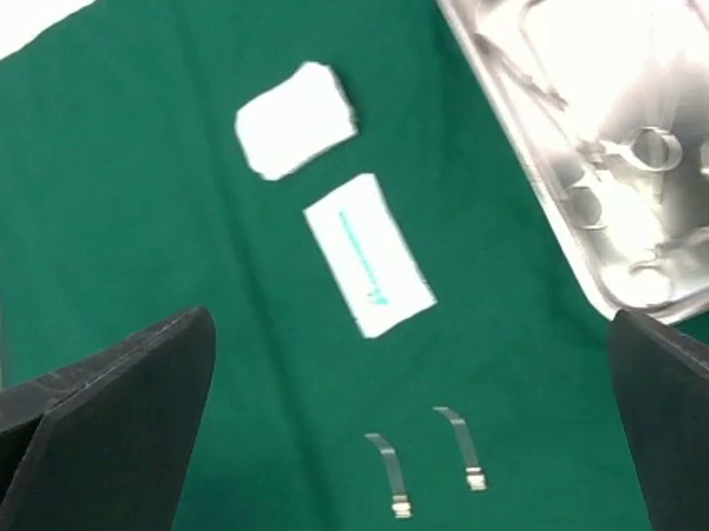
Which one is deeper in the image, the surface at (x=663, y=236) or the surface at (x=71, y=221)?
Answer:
the surface at (x=71, y=221)
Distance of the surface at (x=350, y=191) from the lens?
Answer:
426 millimetres
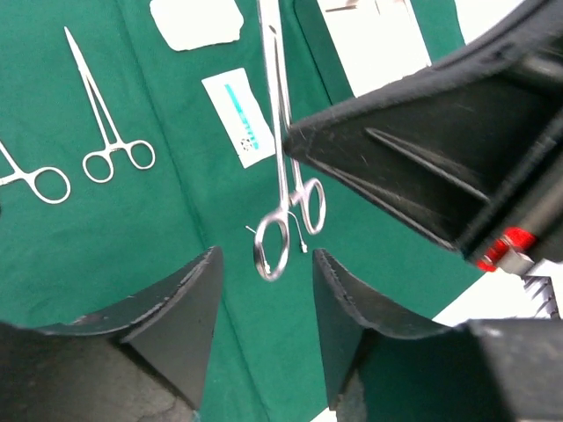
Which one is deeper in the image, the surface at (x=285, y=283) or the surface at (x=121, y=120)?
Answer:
the surface at (x=285, y=283)
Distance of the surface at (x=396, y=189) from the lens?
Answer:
135 millimetres
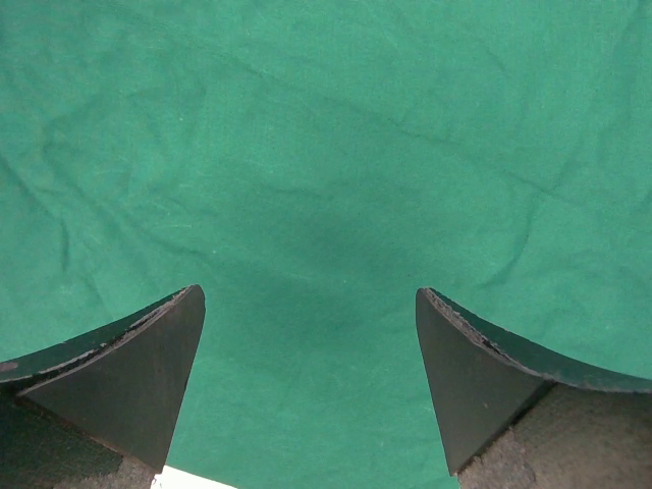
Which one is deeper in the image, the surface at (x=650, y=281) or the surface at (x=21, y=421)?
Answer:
the surface at (x=650, y=281)
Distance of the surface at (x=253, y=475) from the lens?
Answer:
306 millimetres
